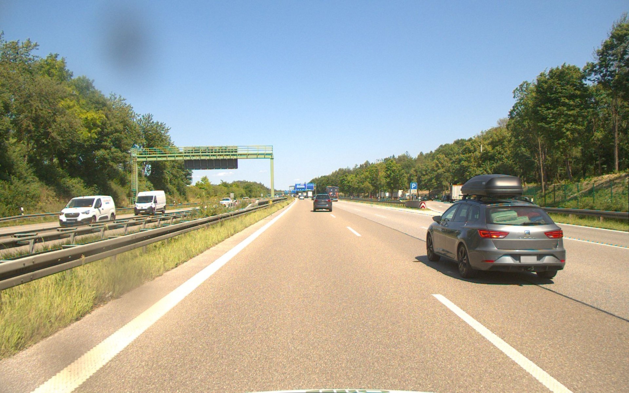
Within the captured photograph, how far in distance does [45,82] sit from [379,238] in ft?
182

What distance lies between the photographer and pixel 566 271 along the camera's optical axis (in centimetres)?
780

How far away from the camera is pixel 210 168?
79.9m

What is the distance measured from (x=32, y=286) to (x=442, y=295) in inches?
234

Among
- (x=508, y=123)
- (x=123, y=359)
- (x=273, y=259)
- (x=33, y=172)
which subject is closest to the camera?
(x=123, y=359)

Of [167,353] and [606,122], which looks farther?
[606,122]

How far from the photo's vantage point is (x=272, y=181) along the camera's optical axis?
7915cm

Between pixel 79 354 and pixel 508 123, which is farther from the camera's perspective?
pixel 508 123

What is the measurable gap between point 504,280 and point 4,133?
4907cm

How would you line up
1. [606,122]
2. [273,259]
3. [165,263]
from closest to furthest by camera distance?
[165,263] < [273,259] < [606,122]

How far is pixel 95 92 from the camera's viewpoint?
68510mm

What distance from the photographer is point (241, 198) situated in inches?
1898

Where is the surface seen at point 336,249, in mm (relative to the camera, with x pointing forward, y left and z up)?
(15978, -501, -1619)

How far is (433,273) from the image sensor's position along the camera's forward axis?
35.6 ft

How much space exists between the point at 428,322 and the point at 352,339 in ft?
4.21

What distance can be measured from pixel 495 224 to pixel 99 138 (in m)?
75.3

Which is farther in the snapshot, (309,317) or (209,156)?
(209,156)

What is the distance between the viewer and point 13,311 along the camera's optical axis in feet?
19.8

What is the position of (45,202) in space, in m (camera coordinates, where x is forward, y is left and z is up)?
(55.36, 28.73, -0.87)

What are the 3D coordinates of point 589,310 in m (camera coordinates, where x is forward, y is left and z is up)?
(7.40, -3.78, -1.57)

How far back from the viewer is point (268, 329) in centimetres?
634

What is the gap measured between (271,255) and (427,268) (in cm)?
447

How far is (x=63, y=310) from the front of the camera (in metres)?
6.39
